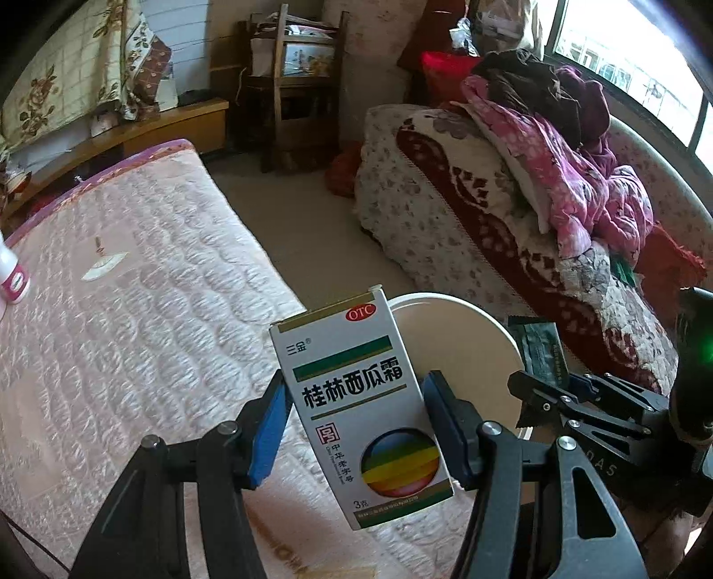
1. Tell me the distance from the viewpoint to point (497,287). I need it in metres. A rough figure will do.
Maybe 0.57 m.
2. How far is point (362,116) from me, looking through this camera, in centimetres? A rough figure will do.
122 cm, roughly.
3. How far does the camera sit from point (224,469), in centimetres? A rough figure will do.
It's 6 cm away.
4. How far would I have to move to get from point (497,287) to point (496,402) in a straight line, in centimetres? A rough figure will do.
About 30 cm apart.
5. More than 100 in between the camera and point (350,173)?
Nope
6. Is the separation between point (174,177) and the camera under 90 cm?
Yep
